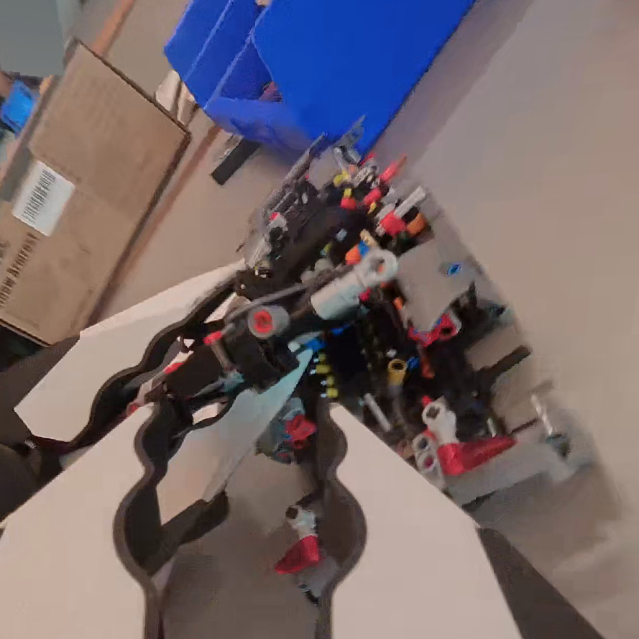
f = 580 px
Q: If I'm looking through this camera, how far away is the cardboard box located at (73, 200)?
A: Roughly 633 mm
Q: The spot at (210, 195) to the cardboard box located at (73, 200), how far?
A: Roughly 158 mm
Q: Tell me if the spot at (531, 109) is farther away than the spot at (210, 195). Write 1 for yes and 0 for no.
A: 0
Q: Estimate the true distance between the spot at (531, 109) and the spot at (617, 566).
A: Roughly 226 mm
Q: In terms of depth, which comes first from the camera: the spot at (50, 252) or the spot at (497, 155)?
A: The spot at (497, 155)
